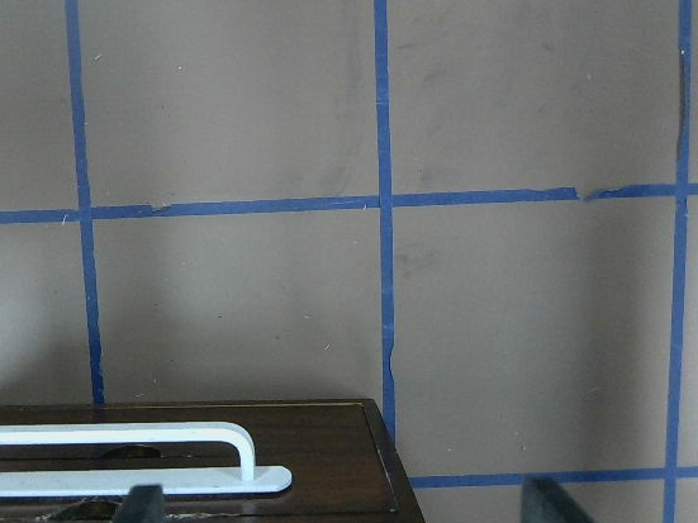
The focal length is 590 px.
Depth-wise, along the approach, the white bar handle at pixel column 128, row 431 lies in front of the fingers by 16.8 cm.
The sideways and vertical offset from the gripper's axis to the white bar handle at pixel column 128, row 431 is 10.7 cm to the left and 4.3 cm down.
